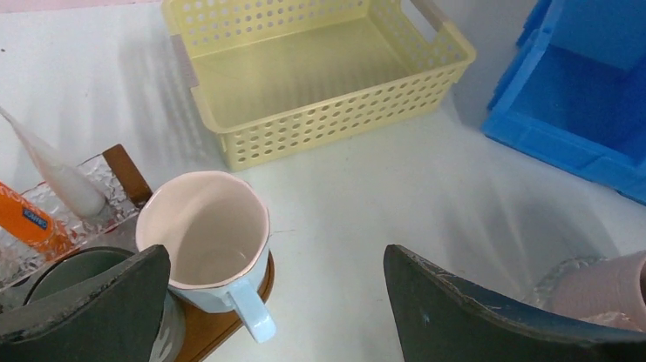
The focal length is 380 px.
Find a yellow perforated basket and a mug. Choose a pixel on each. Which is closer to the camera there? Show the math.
Yellow perforated basket: at (310, 70), depth: about 49.2 cm
Mug: at (203, 217), depth: about 27.8 cm
Depths: 27.8 < 49.2
Answer: mug
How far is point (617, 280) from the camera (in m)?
0.29
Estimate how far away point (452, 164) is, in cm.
42.9
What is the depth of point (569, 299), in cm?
32.8
